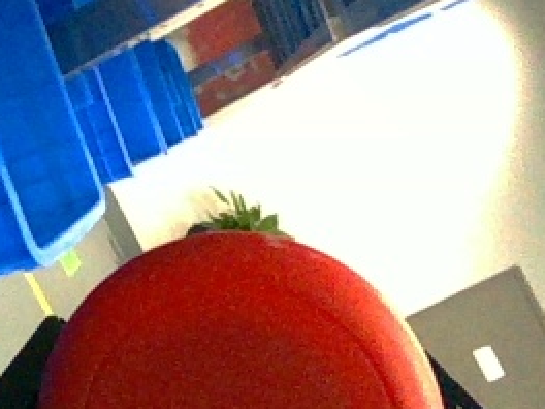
- which is nearer, the surface at x=17, y=263 or the surface at x=382, y=302
Reply in plain English.
- Checking the surface at x=17, y=263 against the surface at x=382, y=302, the one with less depth is the surface at x=382, y=302.
- How far into the scene is the surface at x=273, y=277, counting from the camera? Give it in mm. Reply in plain English.
- The distance between the lens and the surface at x=273, y=277 is 77 mm.
- I want to know how far the surface at x=217, y=306 is from the camera. Give it in mm. Reply in plain English.
- The surface at x=217, y=306 lies at roughly 76 mm from the camera.
- Could you tell me how far apart the surface at x=17, y=263 and the surface at x=217, y=306 really are? Give it in mm. Reply in plain English.
- The estimated distance from the surface at x=217, y=306 to the surface at x=17, y=263 is 500 mm.
- What's the spatial distance between the surface at x=104, y=376 and the surface at x=273, y=277? Give it in mm. Reply in plain English.
- As the crow flies, the surface at x=104, y=376 to the surface at x=273, y=277 is 18 mm.
- how far is the surface at x=382, y=302 from the surface at x=337, y=288 in real life
Give it in mm. Reply in plain English.
- The distance from the surface at x=337, y=288 to the surface at x=382, y=302 is 5 mm.
- What's the z-distance of the surface at x=337, y=288 from the camera? Give it in mm. Reply in plain English.
- The z-distance from the camera to the surface at x=337, y=288 is 78 mm.
